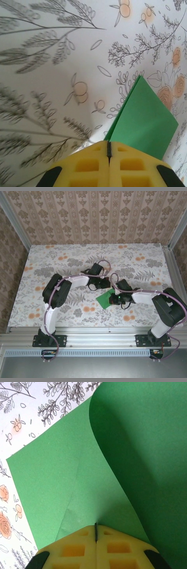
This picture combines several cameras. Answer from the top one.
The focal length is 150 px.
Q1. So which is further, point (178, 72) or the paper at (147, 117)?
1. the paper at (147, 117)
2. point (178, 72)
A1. 2. point (178, 72)

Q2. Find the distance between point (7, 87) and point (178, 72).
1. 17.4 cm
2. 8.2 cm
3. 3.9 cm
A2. 1. 17.4 cm

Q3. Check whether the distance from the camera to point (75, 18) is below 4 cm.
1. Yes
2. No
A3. 2. No

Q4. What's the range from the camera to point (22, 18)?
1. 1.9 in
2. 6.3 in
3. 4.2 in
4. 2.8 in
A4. 4. 2.8 in

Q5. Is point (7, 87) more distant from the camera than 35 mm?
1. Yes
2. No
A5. 1. Yes

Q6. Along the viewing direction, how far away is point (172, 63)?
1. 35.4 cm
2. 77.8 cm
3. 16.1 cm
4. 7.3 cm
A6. 3. 16.1 cm

